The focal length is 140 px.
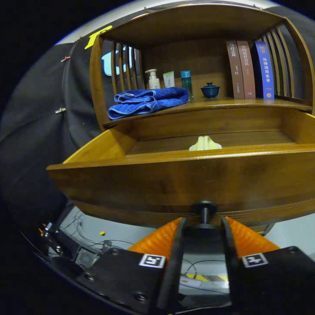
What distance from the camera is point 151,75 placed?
48.4 centimetres

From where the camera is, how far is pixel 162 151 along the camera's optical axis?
375mm

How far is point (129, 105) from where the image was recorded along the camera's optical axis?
336mm

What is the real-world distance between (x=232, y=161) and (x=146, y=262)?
10.8 centimetres

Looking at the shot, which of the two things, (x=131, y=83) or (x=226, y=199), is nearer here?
(x=226, y=199)

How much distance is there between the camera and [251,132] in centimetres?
34.2

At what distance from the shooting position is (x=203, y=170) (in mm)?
118

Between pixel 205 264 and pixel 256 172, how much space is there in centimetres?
51.0

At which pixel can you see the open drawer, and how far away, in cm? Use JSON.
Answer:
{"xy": [210, 175], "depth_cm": 11.8}

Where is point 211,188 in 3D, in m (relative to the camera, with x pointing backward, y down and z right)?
(-0.125, 0.034, 0.049)

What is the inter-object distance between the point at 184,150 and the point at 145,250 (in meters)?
0.291

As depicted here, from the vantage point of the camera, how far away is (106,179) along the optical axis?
165 mm

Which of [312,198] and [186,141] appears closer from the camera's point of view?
[312,198]

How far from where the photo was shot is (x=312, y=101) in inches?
5.79

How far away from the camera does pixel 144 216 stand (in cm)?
17.7

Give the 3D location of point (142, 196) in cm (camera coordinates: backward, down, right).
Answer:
(-15.9, 4.9, -1.9)

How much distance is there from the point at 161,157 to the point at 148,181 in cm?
3.2

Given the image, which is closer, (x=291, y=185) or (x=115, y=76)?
(x=291, y=185)
